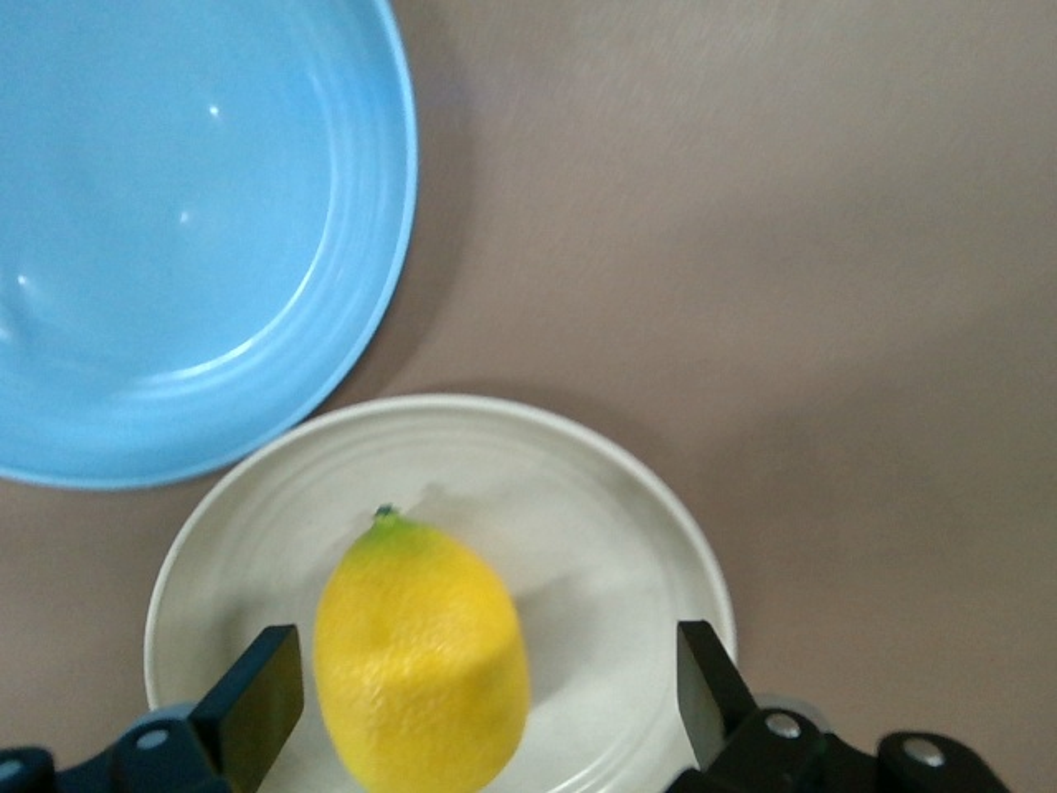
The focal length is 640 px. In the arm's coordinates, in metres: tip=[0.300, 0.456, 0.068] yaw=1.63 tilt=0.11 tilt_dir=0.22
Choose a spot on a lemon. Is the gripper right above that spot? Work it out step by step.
Lemon: pixel (420, 664)
Spot straight below the gripper: (496, 537)
Gap right in the image ≈ -0.020 m
Gap up in the image ≈ -0.014 m
Image right, in the arm's axes = (cos(yaw), sin(yaw)) = (cos(1.63), sin(1.63)) = (-0.059, 0.998)
Image up, in the arm's axes = (-sin(yaw), cos(yaw)) = (-0.998, -0.059)
Move = gap right × image right + gap up × image up = -0.020 × (-0.059, 0.998) + (-0.014) × (-0.998, -0.059) = (0.015, -0.019) m
Target = tip + move = (0.300, 0.456) + (0.015, -0.019) = (0.315, 0.437) m
Distance to move = √(0.015² + (-0.019)²) = 0.024 m
Lined up (within 0.02 m)? 0.024 ≥ 0.02, so no
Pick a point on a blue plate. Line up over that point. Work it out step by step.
Blue plate: pixel (144, 306)
Spot straight below the gripper: (496, 537)
Gap right in the image ≈ -0.112 m
Gap up in the image ≈ 0.080 m
Image right, in the arm's axes = (cos(yaw), sin(yaw)) = (cos(1.63), sin(1.63)) = (-0.059, 0.998)
Image up, in the arm's axes = (-sin(yaw), cos(yaw)) = (-0.998, -0.059)
Move = gap right × image right + gap up × image up = -0.112 × (-0.059, 0.998) + 0.080 × (-0.998, -0.059) = (-0.073, -0.116) m
Target = tip + move = (0.300, 0.456) + (-0.073, -0.116) = (0.227, 0.340) m
Distance to move = √((-0.073)² + (-0.116)²) = 0.137 m
Lined up already (within 0.02 m)? 0.137 ≥ 0.02, so no
